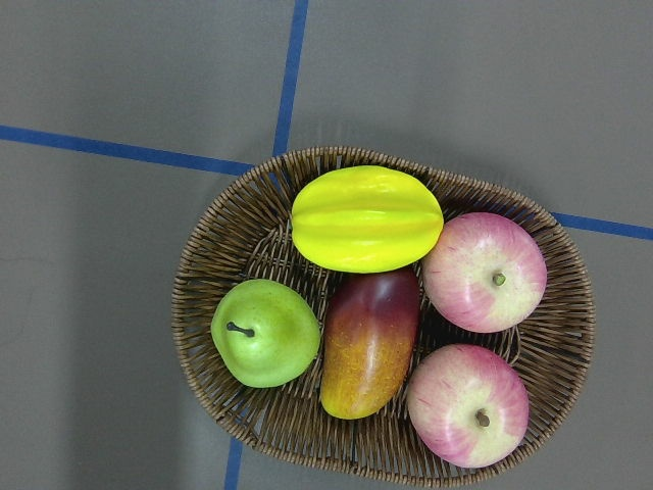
Operator: The spot at x=54, y=27 is it farther from camera than the spot at x=630, y=312?
Robot: no
Operator: Estimate the camera's range to the spot at x=331, y=255.
Robot: roughly 0.308m
Operator: closer one? the spot at x=474, y=462 / the spot at x=88, y=436
Robot: the spot at x=474, y=462
Operator: nearer the camera? the spot at x=328, y=200 or the spot at x=274, y=243
Robot: the spot at x=328, y=200
Operator: How long would a straight line from the spot at x=54, y=27 to the spot at x=630, y=312 be?
Robot: roughly 0.506m
